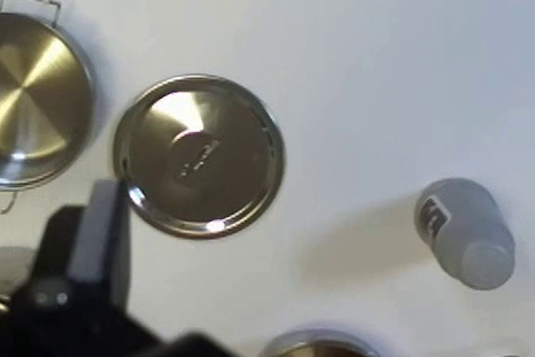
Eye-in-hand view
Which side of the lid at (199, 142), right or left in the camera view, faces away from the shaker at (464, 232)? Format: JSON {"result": "left"}
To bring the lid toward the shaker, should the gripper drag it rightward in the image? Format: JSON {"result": "yes"}
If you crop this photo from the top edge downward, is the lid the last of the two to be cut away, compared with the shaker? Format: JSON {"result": "no"}
